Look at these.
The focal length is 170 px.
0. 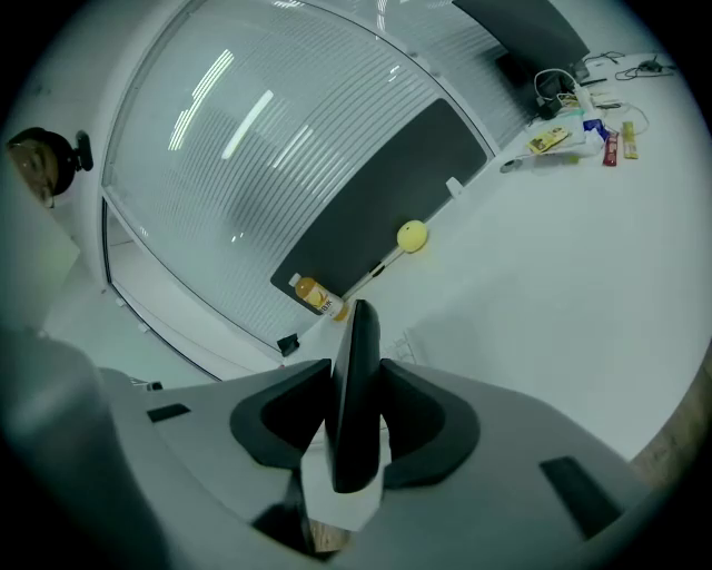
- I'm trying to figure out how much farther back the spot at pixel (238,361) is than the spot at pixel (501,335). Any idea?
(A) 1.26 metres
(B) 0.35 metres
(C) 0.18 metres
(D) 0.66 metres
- (A) 1.26 metres
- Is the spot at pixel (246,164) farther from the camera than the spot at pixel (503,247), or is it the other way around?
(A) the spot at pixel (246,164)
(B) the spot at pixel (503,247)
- (A) the spot at pixel (246,164)
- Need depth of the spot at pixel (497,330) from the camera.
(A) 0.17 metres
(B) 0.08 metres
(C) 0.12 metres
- (A) 0.17 metres
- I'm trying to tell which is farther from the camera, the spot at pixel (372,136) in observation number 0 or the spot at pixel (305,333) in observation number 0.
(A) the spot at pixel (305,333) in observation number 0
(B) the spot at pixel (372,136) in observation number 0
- (A) the spot at pixel (305,333) in observation number 0
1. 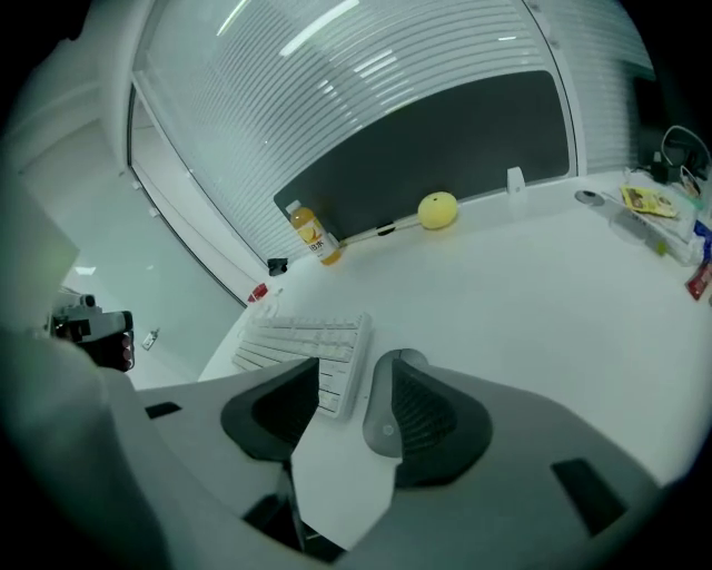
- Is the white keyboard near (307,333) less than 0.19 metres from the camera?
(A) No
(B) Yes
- (A) No
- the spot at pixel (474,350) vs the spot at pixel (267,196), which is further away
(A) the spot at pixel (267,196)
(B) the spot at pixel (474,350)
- (A) the spot at pixel (267,196)
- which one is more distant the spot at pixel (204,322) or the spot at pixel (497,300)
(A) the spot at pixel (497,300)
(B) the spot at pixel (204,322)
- (B) the spot at pixel (204,322)
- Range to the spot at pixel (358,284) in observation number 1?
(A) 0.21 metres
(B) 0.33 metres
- (B) 0.33 metres
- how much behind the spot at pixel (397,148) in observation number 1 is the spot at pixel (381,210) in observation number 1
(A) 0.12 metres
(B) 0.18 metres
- (A) 0.12 metres
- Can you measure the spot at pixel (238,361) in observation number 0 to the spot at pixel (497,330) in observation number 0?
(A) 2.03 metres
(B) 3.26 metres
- (A) 2.03 metres
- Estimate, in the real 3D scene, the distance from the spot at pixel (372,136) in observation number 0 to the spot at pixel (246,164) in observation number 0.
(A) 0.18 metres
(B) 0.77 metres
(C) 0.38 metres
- (C) 0.38 metres
